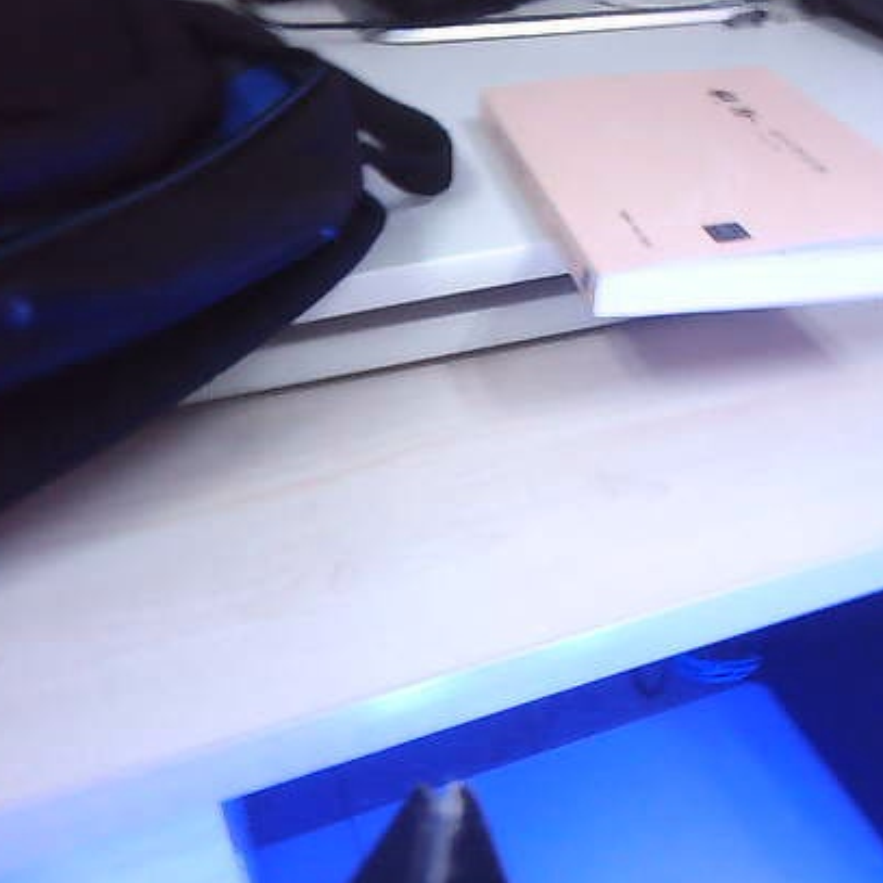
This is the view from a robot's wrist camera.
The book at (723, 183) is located 349 millimetres from the end effector's fingertips.
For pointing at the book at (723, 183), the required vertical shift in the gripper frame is down.
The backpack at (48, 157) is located 250 millimetres from the end effector's fingertips.
